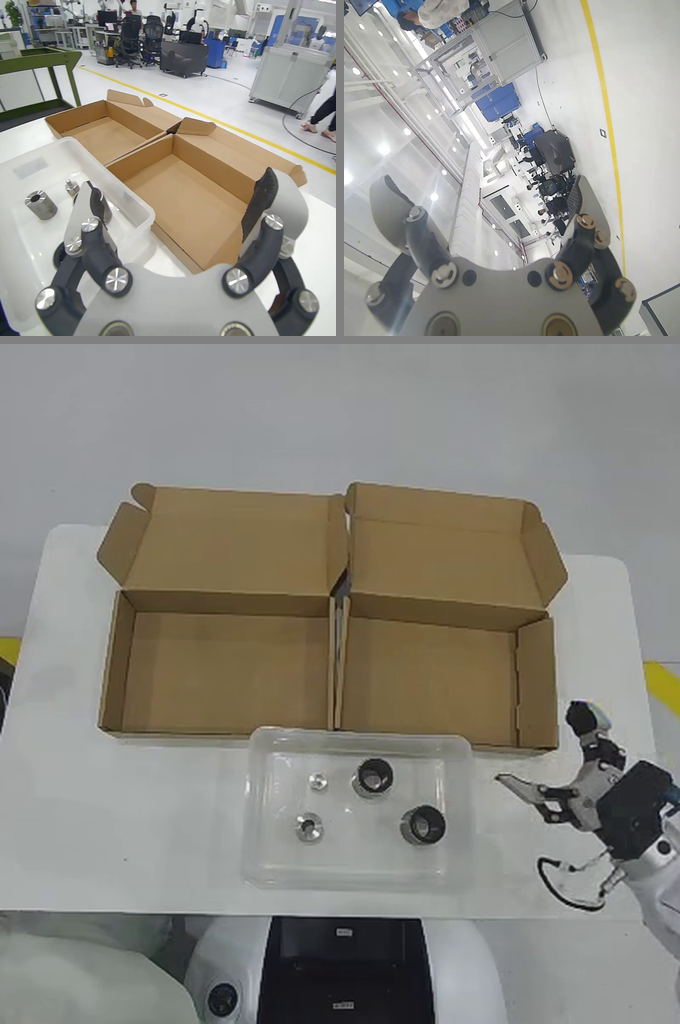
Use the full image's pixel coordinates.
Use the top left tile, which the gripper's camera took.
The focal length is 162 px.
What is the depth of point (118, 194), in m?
0.31
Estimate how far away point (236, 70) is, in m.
5.08
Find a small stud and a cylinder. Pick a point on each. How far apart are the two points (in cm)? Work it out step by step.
Small stud: at (72, 187), depth ≈ 32.6 cm
Cylinder: at (40, 204), depth ≈ 29.1 cm
Difference in the image plane ≈ 5.0 cm
Depth difference = 32.6 - 29.1 = 3.5 cm
Total distance = √(difference in the image plane² + depth difference²) = √(5.0² + 3.5²) = 6.1 cm
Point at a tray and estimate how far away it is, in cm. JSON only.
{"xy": [137, 203], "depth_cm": 26.5}
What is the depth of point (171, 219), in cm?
34.6
